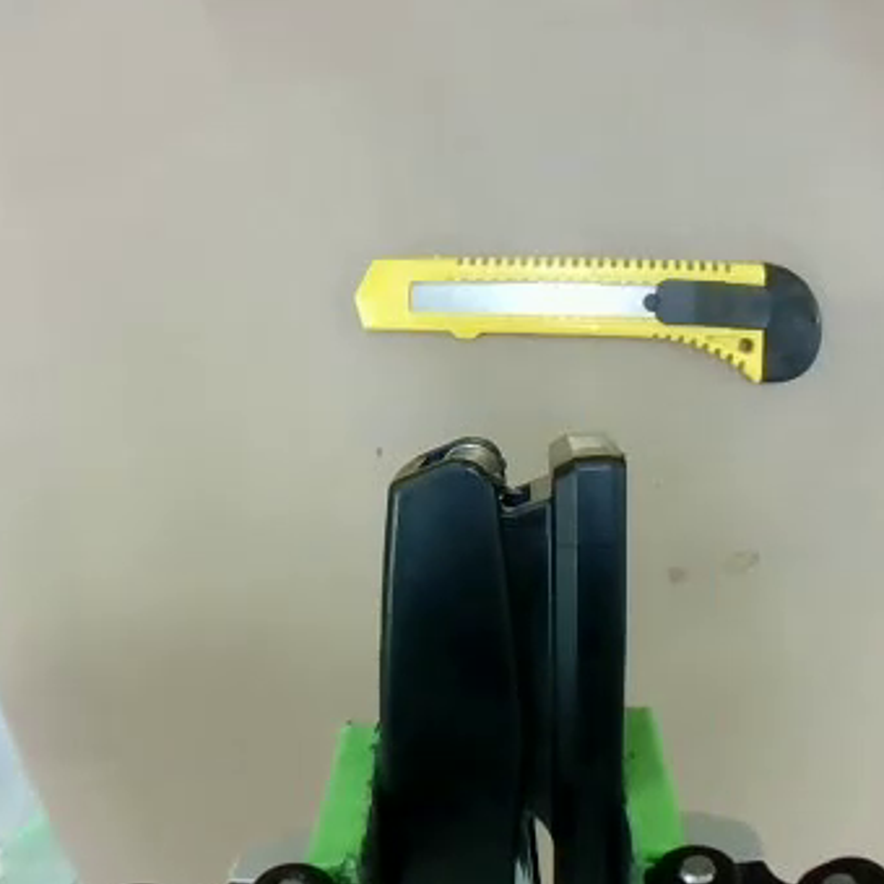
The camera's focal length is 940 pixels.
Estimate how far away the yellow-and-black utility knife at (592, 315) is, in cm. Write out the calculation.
Physical size ≈ 14.7 cm
Edge pixels: (356, 306), (819, 324)
Size in the image = √((819 − 356)² + (324 − 306)²) = 463 px
Distance from the camera = focal length × physical size ÷ size in the image = 940 × 14.7 ÷ 463 = 29.8 cm
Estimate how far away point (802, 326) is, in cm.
27.9
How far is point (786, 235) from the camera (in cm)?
28.2
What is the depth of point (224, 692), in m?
0.330
